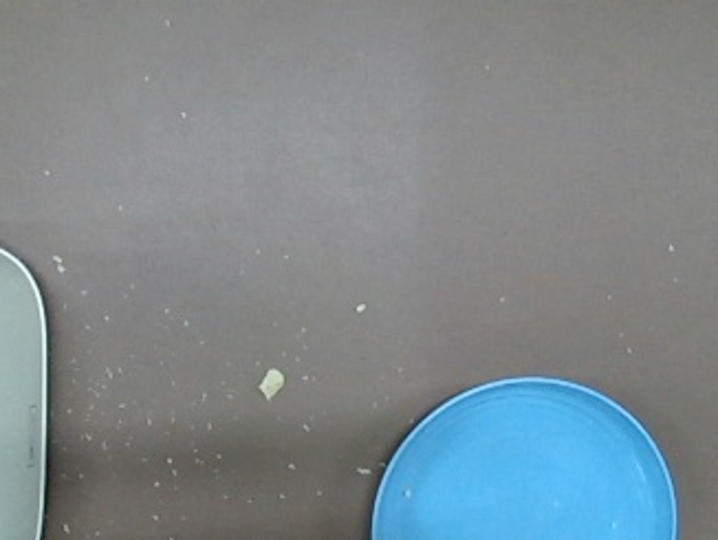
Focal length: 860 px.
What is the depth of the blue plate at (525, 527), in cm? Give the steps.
Actual span ≈ 19.6 cm
Opposite edges: (373, 526), (675, 526)
Span in pixels = 675 - 373 = 302 px
Depth = focal length * actual span / span in pixels = 860 * 19.6 / 302 = 55.8 cm
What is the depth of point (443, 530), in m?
0.563
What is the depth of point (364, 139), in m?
0.539
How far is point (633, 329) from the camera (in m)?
0.557
